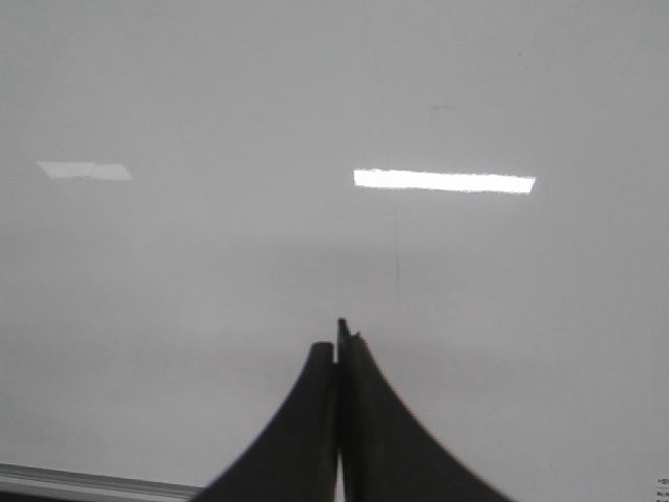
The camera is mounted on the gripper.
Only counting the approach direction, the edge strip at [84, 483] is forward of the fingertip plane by 16.7cm.
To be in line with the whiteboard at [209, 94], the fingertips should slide 8.0cm to the left.
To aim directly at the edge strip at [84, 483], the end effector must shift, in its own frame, down.
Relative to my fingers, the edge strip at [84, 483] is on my left.
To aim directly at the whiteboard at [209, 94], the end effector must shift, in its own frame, up.
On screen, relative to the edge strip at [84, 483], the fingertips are higher.
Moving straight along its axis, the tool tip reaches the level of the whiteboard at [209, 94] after 23.2cm.
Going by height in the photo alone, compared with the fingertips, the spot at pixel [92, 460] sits lower.
